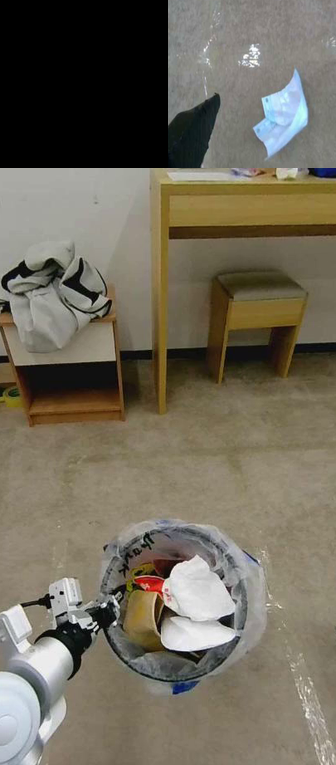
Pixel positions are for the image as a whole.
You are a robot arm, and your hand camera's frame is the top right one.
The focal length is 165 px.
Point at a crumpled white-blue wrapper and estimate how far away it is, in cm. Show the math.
Location: (284, 114)
Endpoints: (266, 96), (298, 132)
Apparent size = √((298 - 266)² + (132 - 96)²) = 48 px
Physical size ≈ 8.9 cm
Distance from the camera = focal length · physical size / apparent size = 165 · 8.9 / 48 = 30.6 cm
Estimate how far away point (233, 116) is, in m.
0.341
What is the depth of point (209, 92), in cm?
36.0
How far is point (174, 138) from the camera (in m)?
0.077
